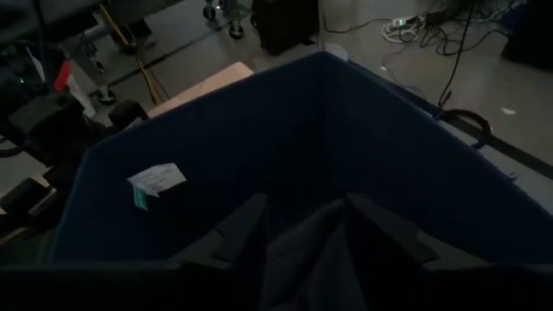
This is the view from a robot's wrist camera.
Compare the depth of the spot at pixel x=55, y=23 and the spot at pixel x=251, y=45. Which is farther? Reply in plain English.
Answer:
Of the spot at pixel x=55, y=23 and the spot at pixel x=251, y=45, the one with the larger depth is the spot at pixel x=251, y=45.
Compare the depth of the spot at pixel x=460, y=79 and the spot at pixel x=321, y=40. Which is farther? Reply in plain English.
Answer:
Of the spot at pixel x=460, y=79 and the spot at pixel x=321, y=40, the one with the larger depth is the spot at pixel x=321, y=40.
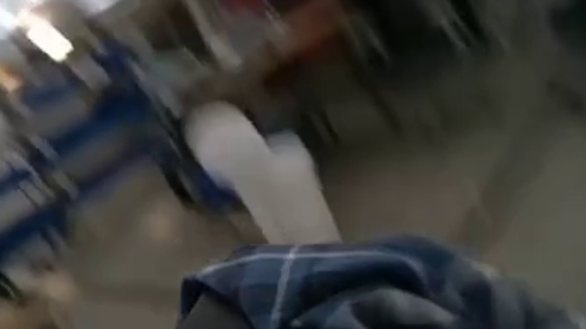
Compare the depth of the spot at pixel x=430, y=51 and the spot at pixel x=235, y=178. Which is farther? Reply in plain English.
Answer:
Of the spot at pixel x=430, y=51 and the spot at pixel x=235, y=178, the one with the larger depth is the spot at pixel x=430, y=51.
Compare the depth of the spot at pixel x=464, y=213 and the spot at pixel x=343, y=311. Which is farther? Reply in plain English.
Answer:
Of the spot at pixel x=464, y=213 and the spot at pixel x=343, y=311, the one with the larger depth is the spot at pixel x=464, y=213.
